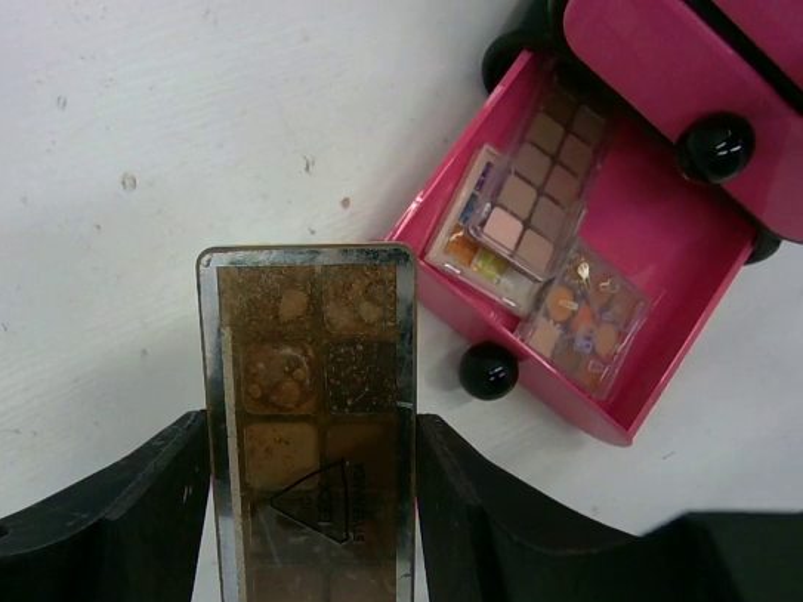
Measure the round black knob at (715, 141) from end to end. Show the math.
True size ≈ 2.8 cm
Opposite edges: (715, 114), (715, 182)
Size in pixels = 182 − 114 = 68 px
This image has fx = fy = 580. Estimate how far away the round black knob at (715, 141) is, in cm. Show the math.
Distance = focal length × true size ÷ size in pixels = 580 × 2.8 ÷ 68 = 23.9 cm
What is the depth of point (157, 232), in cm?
27.8
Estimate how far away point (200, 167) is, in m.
0.283
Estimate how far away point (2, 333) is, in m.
0.260
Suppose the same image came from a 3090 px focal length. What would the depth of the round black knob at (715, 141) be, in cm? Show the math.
Distance = focal length × true size ÷ size in pixels = 3090 × 2.8 ÷ 68 = 127.2 cm
